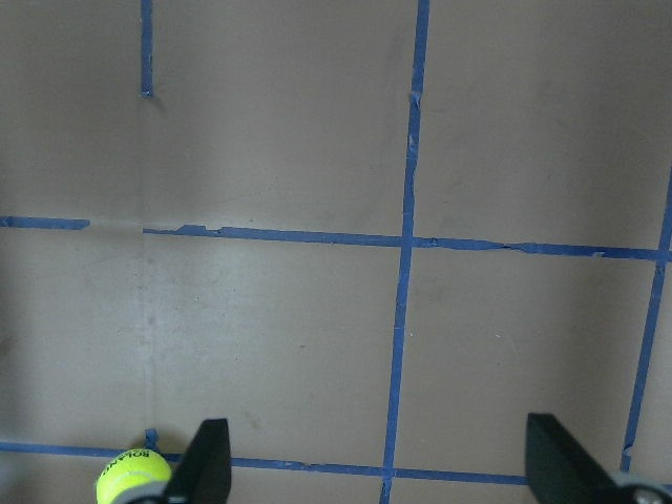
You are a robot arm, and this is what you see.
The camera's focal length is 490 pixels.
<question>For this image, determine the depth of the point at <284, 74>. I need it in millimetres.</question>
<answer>433 mm</answer>
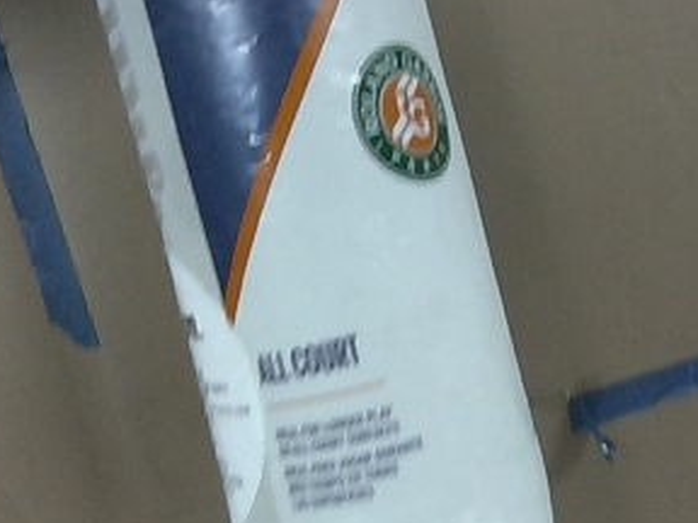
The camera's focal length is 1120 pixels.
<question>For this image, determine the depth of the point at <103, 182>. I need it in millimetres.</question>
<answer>296 mm</answer>
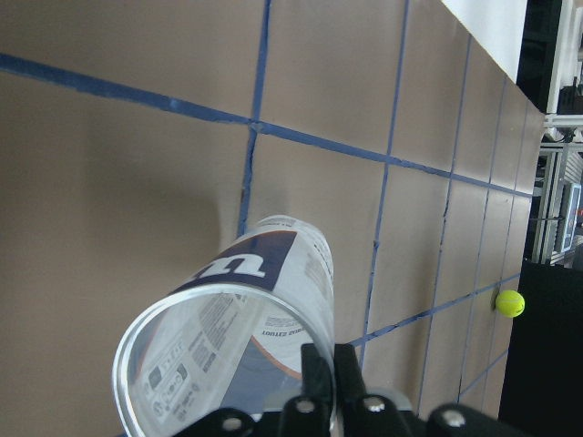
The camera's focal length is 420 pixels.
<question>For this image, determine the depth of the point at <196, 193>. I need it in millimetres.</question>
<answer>356 mm</answer>
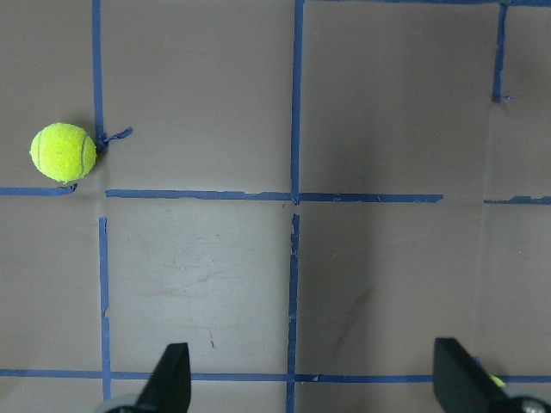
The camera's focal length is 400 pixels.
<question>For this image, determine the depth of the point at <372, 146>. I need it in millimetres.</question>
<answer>490 mm</answer>
